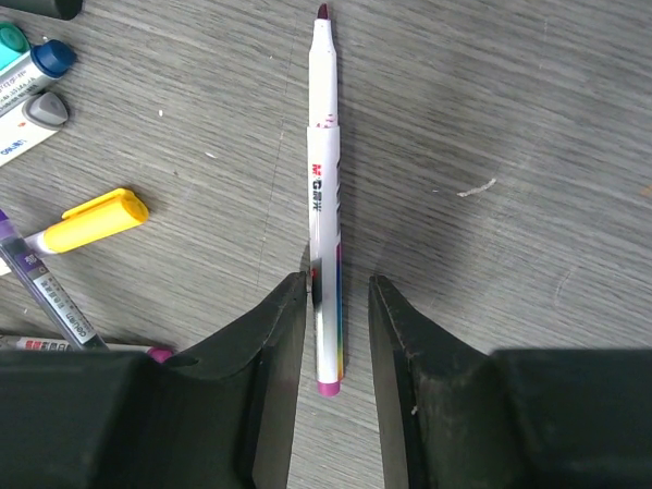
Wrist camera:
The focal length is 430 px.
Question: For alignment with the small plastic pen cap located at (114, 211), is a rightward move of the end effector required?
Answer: No.

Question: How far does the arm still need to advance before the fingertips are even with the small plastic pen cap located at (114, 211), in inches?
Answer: 0.7 in.

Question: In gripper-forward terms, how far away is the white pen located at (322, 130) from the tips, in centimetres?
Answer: 2.4 cm.

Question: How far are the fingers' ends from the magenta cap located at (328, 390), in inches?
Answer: 1.7 in.

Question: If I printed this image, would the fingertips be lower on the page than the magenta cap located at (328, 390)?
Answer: No.

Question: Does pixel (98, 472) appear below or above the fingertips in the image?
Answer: Below.

